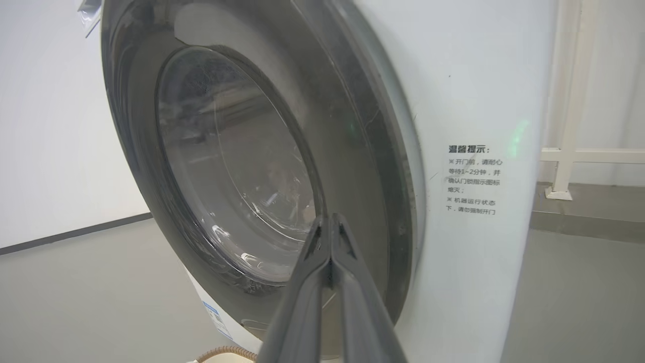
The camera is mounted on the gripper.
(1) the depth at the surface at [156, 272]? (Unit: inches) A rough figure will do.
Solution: 36 inches.
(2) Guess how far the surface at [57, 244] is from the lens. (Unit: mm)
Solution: About 1259 millimeters from the camera.
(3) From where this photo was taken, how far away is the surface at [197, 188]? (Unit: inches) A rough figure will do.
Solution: 16 inches from the camera.
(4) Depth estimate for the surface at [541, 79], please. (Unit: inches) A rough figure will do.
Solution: Maybe 5 inches.
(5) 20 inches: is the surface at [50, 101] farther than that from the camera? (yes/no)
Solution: Yes.
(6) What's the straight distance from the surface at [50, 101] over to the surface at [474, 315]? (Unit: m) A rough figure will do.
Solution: Straight line: 1.67 meters.
